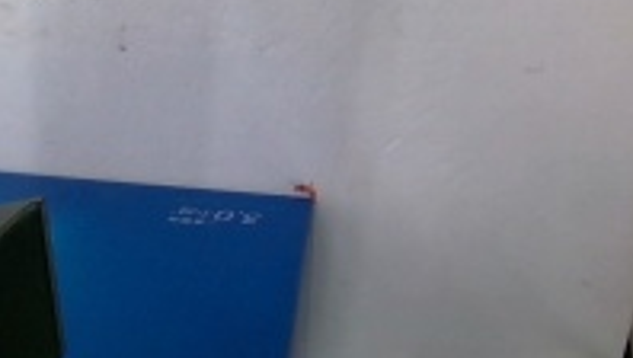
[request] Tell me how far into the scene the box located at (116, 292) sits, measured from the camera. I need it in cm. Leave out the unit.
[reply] 20.5
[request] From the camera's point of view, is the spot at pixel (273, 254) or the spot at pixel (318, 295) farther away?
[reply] spot at pixel (318, 295)
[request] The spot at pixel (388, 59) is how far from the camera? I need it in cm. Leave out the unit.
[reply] 26.9
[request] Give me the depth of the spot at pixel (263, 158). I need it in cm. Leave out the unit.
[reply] 28.3
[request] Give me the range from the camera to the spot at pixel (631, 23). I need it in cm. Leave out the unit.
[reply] 26.0
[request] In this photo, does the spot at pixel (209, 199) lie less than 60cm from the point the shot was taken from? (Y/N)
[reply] Y
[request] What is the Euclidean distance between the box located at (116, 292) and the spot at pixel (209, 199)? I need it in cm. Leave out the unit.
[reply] 7.7
